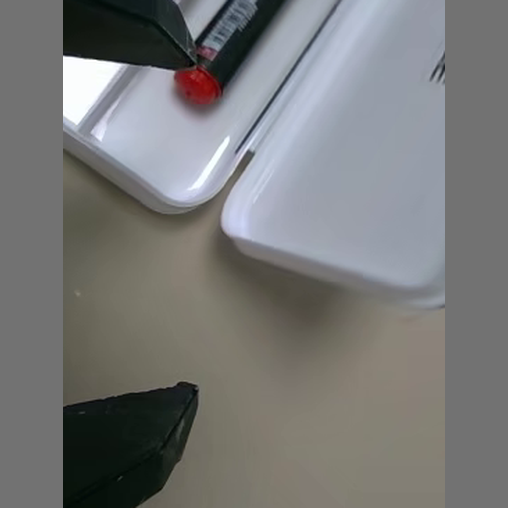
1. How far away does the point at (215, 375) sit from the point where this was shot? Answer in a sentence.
The depth of the point at (215, 375) is 19.3cm.
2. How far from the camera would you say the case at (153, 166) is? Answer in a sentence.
The z-distance from the camera to the case at (153, 166) is 17.9cm.
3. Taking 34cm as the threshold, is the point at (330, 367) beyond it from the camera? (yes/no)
no
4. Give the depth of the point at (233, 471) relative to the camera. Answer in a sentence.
From the lens, the point at (233, 471) is about 19.5cm away.
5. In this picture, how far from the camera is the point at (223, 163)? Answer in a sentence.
The distance from the camera to the point at (223, 163) comes out to 18.8cm.
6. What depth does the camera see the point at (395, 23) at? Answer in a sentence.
Seen from the camera, the point at (395, 23) lies at a depth of 18.7cm.
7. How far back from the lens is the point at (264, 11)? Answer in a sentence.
The distance from the camera to the point at (264, 11) is 18.1cm.
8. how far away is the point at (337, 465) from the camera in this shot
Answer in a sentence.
The estimated depth of the point at (337, 465) from the camera is 20.7cm.
